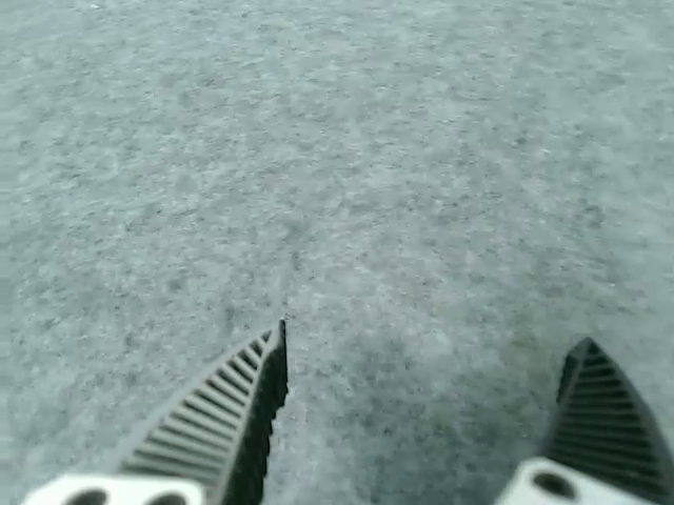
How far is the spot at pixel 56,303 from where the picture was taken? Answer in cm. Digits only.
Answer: 21.3
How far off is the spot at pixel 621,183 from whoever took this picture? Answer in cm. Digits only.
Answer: 22.2
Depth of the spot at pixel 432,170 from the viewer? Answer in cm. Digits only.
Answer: 23.5
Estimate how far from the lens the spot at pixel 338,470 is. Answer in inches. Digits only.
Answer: 6.6
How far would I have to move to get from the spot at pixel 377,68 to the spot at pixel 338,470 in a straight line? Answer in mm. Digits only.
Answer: 215
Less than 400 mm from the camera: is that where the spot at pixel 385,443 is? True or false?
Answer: True.
